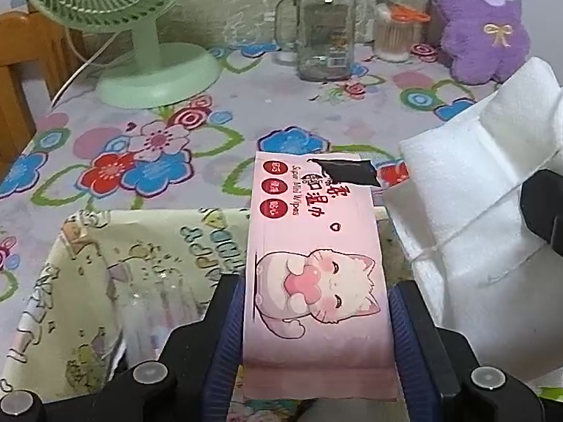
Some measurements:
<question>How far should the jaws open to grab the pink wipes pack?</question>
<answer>3.8 cm</answer>
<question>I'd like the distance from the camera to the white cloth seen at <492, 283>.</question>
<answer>11.9 cm</answer>
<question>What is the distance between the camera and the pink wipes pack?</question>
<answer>12.0 cm</answer>
